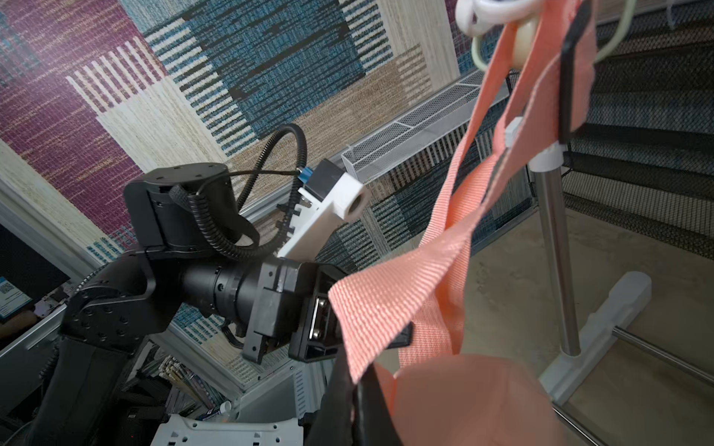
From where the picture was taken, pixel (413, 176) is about 63.9 cm away.
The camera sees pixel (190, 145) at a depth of 47.8 cm.
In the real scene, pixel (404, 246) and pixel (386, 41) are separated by 46.1 cm, point to point.
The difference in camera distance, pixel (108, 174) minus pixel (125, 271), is 24.3 cm.
